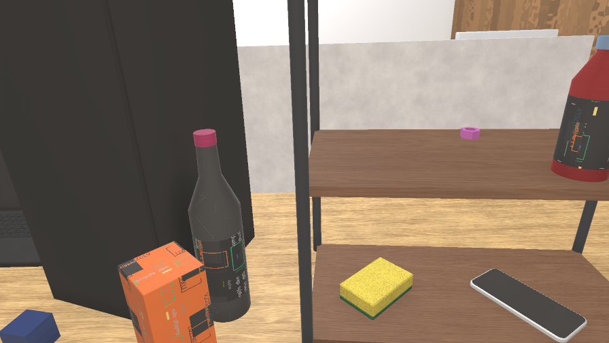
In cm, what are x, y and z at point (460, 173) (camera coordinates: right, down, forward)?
(19.6, 0.2, 46.4)

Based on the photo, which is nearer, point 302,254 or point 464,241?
point 302,254

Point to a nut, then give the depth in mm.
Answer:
[470,133], 583 mm

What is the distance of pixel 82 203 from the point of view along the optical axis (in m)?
0.53

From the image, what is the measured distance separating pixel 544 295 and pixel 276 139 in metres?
0.75

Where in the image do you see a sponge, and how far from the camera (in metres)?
(376, 287), 0.586 metres

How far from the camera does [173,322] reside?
1.294 ft

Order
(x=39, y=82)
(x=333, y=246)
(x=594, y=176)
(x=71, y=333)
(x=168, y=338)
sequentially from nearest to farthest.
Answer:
(x=168, y=338)
(x=594, y=176)
(x=39, y=82)
(x=71, y=333)
(x=333, y=246)

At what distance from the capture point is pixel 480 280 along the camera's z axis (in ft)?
2.05

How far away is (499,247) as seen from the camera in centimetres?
75.1

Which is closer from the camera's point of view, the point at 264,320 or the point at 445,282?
the point at 264,320

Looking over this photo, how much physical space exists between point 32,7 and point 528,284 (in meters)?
0.82

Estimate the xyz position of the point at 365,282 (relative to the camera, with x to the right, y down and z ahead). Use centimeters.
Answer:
(9.9, 17.9, 59.9)

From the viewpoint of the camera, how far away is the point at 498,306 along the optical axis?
58.1 centimetres

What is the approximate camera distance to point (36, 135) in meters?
0.51

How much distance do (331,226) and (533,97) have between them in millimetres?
714

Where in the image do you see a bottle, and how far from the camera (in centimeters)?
[219, 233], 52.6 centimeters

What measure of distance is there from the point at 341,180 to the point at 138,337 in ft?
1.00

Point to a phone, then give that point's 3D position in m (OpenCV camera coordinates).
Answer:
(529,305), at (0.348, 0.206, 0.570)

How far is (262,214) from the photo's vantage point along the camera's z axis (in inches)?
35.85

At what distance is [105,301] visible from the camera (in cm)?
60.1
